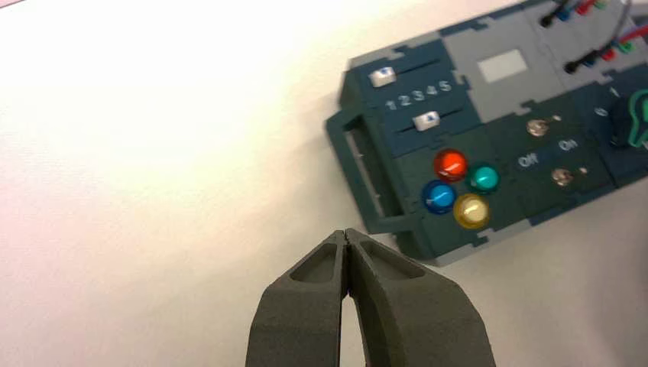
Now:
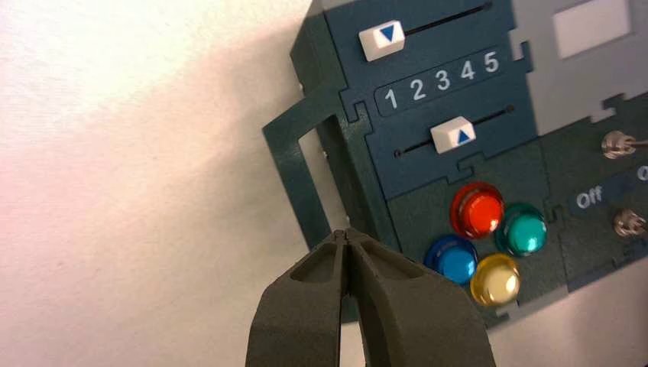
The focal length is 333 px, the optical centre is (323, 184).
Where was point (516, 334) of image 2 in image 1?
[528, 305]
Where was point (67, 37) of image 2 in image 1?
[220, 100]
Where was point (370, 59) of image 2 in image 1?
[376, 86]
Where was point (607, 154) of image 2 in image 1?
[532, 133]
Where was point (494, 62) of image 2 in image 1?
[448, 86]
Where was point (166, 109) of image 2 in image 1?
[266, 135]
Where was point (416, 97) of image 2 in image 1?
[406, 104]
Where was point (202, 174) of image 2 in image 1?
[285, 172]
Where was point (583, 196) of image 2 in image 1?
[523, 159]
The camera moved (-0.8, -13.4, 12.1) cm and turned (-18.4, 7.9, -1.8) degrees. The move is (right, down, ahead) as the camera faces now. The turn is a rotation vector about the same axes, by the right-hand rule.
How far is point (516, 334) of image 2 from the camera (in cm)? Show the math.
Match in image 1: (528, 305)
Lens distortion: small
Without the rotation = (528, 305) rotated by (18.4, -7.9, 1.8) degrees = (458, 194)
Parallax in y = 194 - 334 = -140 px
Pixels from centre = 194 - 184 = 10 px
Depth = (focal length · move down - pixels from centre · move ahead) / parallax = (333 · (-13.4) - 10 · 12.1) / (-140) = (-4462.2 - 121) / (-140) = -4583.2 / (-140) = 32.7 cm
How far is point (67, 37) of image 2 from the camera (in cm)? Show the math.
Match in image 1: (220, 100)
Lens distortion: small
Without the rotation = (220, 100) rotated by (18.4, -7.9, 1.8) degrees = (151, -44)
Parallax in x = 151 - 67 = 84 px
Pixels from centre = 151 - 323 = -172 px
Depth = (focal length · move right - pixels from centre · move ahead) / parallax = (333 · (-0.8) - (-172) · 12.1) / 84 = (-266.4 - (-2081.2)) / 84 = 1814.8 / 84 = 21.6 cm
